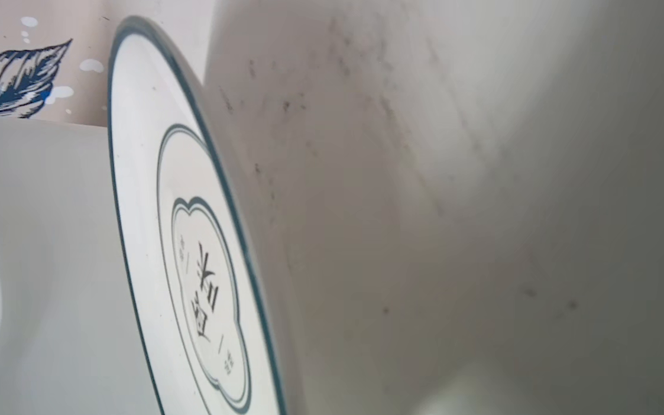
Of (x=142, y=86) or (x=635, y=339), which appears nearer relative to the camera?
(x=635, y=339)

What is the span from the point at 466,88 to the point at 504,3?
0.052ft

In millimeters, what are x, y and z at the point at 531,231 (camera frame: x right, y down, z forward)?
(39, 5, 82)

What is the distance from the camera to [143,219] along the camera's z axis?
0.614ft

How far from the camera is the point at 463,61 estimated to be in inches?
3.56

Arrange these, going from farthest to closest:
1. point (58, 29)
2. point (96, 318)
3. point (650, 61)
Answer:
point (58, 29) > point (96, 318) > point (650, 61)

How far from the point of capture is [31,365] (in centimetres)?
21.9

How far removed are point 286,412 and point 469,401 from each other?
49 mm

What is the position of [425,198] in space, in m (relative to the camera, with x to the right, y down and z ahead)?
(0.023, -0.002, 0.102)

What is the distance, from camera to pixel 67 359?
0.23 meters

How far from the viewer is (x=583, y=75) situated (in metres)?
0.07

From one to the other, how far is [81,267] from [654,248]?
0.961 feet

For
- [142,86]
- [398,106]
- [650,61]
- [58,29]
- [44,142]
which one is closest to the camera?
[650,61]

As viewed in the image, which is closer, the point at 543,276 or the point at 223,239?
the point at 543,276

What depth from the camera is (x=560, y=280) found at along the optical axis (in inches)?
3.07

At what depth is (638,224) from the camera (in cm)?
6.8

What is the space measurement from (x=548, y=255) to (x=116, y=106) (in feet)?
0.54

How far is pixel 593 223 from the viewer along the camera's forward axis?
73 millimetres

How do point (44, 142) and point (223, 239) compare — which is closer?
point (223, 239)

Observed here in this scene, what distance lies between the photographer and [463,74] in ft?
0.30

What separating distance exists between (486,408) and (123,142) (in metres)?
0.17

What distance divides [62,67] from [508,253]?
0.59 meters

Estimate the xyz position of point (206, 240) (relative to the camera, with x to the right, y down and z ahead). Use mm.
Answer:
(-46, 11, 140)
